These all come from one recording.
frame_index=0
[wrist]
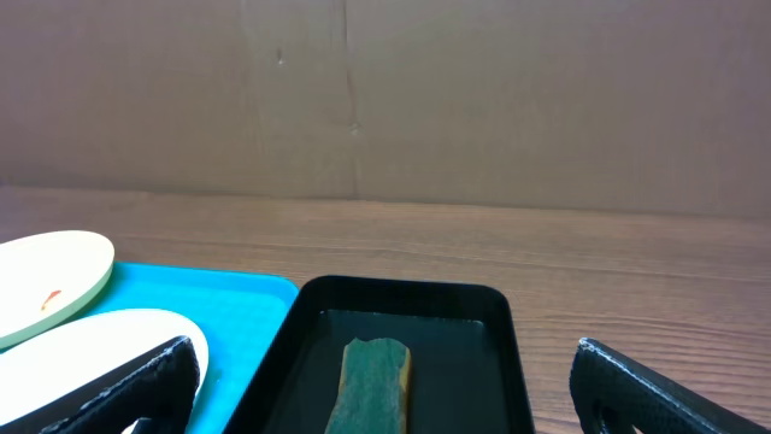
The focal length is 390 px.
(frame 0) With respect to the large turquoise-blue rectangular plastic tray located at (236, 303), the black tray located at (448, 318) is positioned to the right in the frame.
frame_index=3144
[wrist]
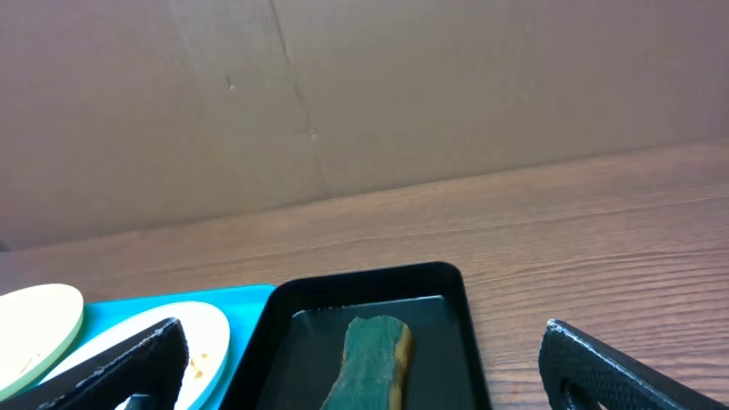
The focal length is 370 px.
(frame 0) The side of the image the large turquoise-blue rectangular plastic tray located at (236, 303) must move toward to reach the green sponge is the right.
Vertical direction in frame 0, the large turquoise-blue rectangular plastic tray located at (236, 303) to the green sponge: down.
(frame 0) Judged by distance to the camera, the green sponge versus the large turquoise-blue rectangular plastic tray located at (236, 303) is closer.
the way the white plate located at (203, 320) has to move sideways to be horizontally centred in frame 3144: right.
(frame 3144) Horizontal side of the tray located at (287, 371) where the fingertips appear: right
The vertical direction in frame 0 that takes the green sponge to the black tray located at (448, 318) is up.
